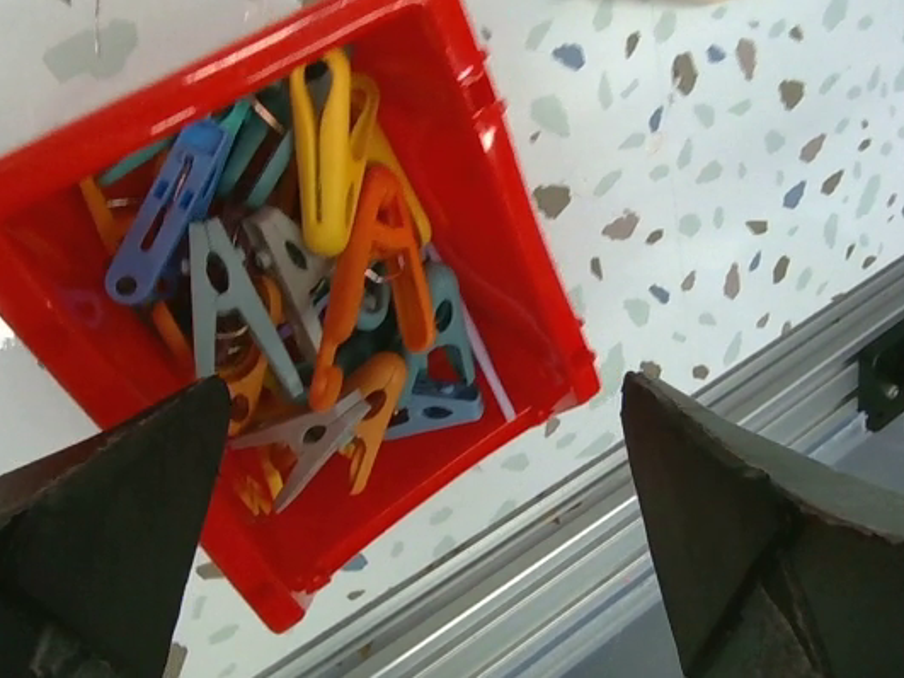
Q: Would denying that the orange clip at pixel column 382, row 235 is to the right of the teal clip at pixel column 211, row 252 be a mistake?
A. yes B. no
A: A.
Q: If the image were rotated by 180 degrees, would the orange clip at pixel column 382, row 235 lie to the left or right of the teal clip at pixel column 211, row 252?
A. right B. left
A: B.
